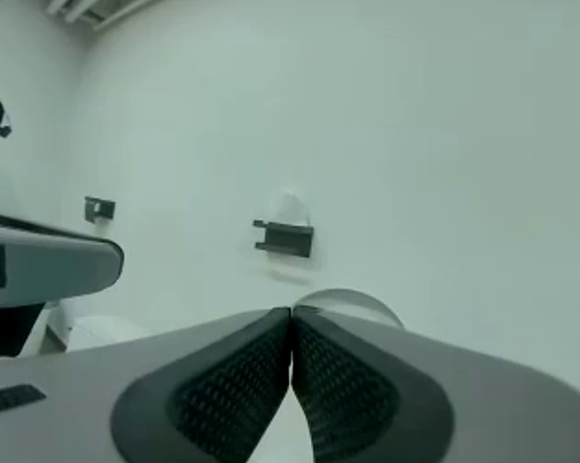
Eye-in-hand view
(1) Range to the spot at pixel (239, 41)?
Options: 271 millimeters | 1063 millimeters | 537 millimeters
Solution: 1063 millimeters
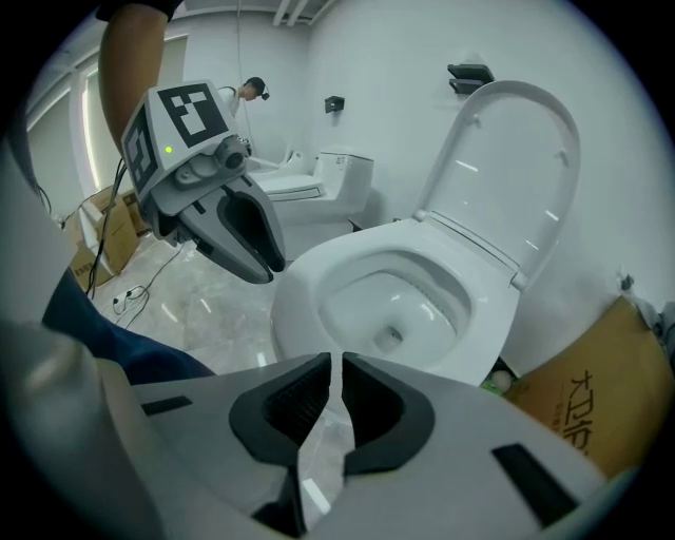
(2) Range to the spot at pixel (249, 276)?
Options: 127 millimeters | 186 millimeters
Solution: 127 millimeters
